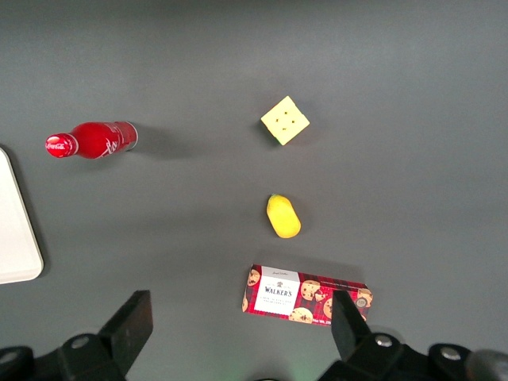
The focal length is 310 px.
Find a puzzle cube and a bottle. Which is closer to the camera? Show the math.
Puzzle cube: at (284, 121), depth: about 48.8 cm
Bottle: at (94, 139), depth: about 41.5 cm
Compare the depths: 41.5 < 48.8
Closer: bottle
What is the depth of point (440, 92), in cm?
53.9
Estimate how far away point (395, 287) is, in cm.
62.7
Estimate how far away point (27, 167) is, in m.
0.544
